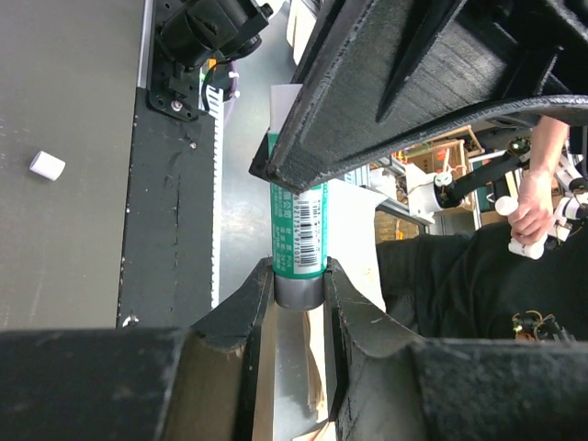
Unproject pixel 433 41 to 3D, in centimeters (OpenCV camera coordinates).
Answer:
(3.8, -5.1, 10.0)

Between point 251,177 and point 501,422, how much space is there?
530mm

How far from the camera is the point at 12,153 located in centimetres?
31.3

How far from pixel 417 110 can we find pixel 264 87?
0.546 metres

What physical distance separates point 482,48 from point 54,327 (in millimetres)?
376

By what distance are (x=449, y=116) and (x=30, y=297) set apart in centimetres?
35.5

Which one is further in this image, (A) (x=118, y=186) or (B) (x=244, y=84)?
(B) (x=244, y=84)

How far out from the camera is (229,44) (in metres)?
0.395

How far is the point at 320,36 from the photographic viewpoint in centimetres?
10.3

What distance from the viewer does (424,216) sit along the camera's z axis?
3.368 feet

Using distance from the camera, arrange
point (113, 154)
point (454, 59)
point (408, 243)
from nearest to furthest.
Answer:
point (454, 59) < point (113, 154) < point (408, 243)

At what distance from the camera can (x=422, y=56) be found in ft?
0.332

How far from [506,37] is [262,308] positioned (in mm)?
110

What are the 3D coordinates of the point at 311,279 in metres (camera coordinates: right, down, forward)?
(0.004, 0.020, 0.121)

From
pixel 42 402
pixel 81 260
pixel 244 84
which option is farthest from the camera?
pixel 244 84

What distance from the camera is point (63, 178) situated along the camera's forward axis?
1.122 ft

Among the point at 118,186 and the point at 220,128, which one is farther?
the point at 220,128

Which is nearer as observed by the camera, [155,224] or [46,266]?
[46,266]

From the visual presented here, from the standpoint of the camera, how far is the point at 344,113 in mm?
104

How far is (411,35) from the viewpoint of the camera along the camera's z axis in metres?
0.102

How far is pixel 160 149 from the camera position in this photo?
431 mm

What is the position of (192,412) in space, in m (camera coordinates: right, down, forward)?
(-0.011, 0.020, 0.037)

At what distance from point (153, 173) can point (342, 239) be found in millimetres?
396
